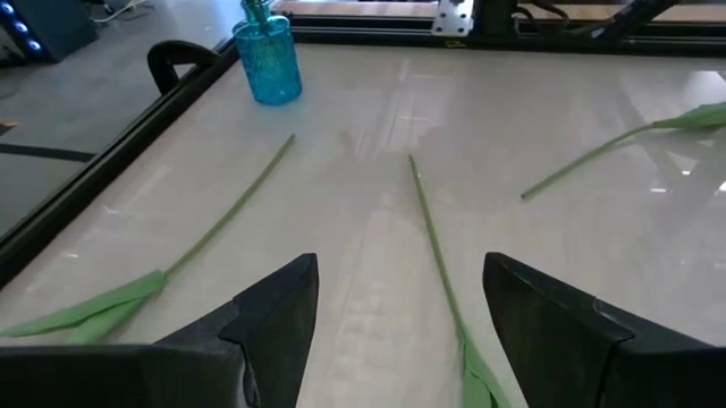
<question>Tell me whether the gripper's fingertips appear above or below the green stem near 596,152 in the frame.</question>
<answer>Below.</answer>
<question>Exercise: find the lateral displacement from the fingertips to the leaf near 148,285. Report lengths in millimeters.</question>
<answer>Left 171 mm.</answer>
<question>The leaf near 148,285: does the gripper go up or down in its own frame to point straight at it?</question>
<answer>Down.</answer>
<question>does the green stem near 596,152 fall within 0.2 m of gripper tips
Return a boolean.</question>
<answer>False</answer>
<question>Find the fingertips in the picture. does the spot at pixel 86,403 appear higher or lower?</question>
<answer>Lower.</answer>
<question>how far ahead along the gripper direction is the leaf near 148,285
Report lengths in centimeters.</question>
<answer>13.4 cm.</answer>
